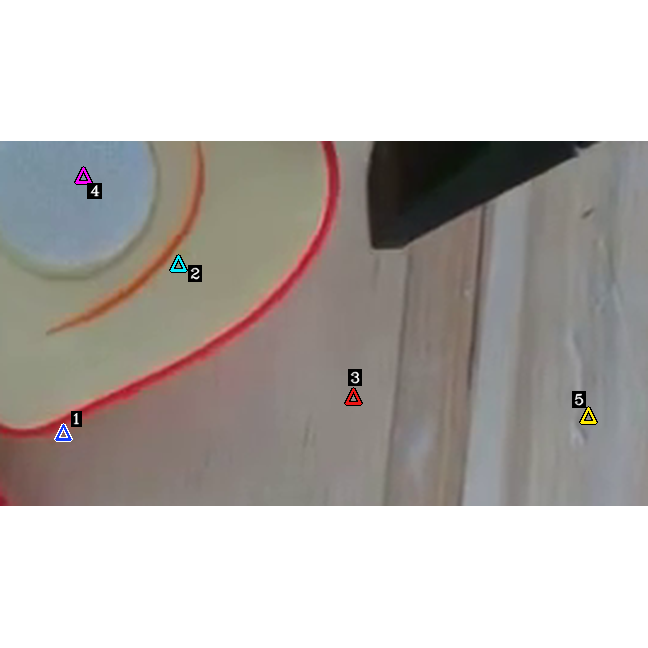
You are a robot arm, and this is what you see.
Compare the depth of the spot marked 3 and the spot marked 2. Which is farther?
The spot marked 3
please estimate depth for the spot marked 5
128 millimetres
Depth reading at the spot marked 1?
110 millimetres
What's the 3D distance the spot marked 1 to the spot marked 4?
42 millimetres
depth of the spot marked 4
87 millimetres
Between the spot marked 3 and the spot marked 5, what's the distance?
37 millimetres
